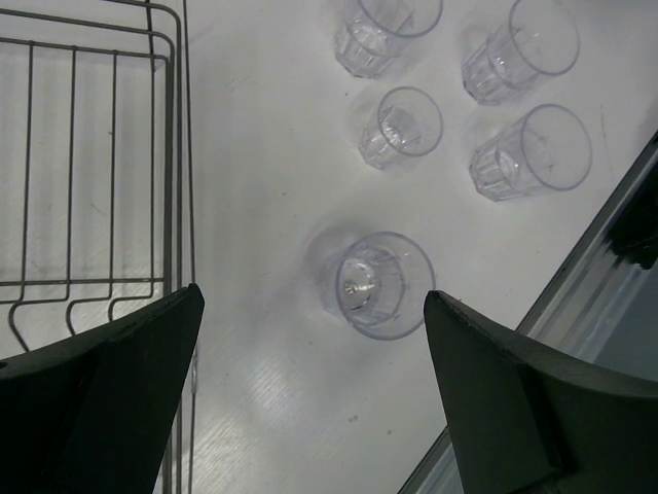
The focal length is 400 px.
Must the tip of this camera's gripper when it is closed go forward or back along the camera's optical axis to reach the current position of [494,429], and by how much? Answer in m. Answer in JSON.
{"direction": "back", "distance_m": 0.060}

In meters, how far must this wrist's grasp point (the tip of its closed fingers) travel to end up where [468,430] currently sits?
0.068

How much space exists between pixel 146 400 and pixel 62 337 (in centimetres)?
27.2

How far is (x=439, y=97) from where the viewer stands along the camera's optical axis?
0.446 m

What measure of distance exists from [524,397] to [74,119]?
1.273 ft

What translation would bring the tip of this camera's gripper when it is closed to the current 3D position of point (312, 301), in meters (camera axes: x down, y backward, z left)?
(0.031, -0.234, 0.009)

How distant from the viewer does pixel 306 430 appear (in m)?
0.370

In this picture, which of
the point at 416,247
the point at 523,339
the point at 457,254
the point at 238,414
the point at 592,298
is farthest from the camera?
the point at 592,298

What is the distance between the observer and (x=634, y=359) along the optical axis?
0.487 m

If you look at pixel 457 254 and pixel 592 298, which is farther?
pixel 592 298

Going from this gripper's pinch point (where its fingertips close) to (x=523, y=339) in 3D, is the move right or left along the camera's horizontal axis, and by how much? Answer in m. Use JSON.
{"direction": "right", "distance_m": 0.054}

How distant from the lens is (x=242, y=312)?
0.364m

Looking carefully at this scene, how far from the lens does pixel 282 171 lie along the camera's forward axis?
0.387 metres

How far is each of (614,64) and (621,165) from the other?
0.137 metres

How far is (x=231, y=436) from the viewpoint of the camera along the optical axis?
1.151 feet

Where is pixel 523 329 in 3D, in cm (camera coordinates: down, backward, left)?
(8.9, -44.5, -21.8)

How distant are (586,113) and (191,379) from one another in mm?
552

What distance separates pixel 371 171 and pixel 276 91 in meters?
0.123

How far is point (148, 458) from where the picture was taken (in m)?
0.108

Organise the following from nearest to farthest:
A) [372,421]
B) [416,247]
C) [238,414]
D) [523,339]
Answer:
[523,339]
[416,247]
[238,414]
[372,421]

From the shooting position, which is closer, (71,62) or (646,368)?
(71,62)

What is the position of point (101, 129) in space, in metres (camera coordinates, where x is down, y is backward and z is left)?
(-0.103, -0.343, 0.194)

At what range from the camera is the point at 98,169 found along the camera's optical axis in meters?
0.339

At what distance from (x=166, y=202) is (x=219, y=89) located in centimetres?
11.9

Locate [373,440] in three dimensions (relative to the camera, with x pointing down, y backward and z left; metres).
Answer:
(0.184, -0.386, -0.045)

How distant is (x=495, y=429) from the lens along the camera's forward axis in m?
0.089
